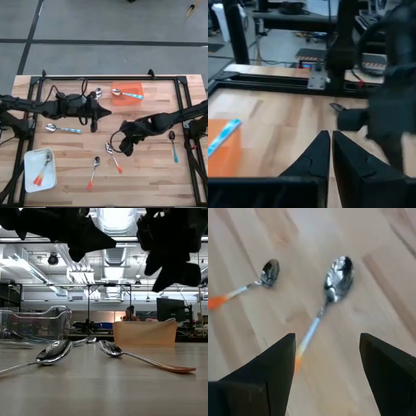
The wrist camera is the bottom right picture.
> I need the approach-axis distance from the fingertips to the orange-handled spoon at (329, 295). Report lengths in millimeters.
around 112 millimetres
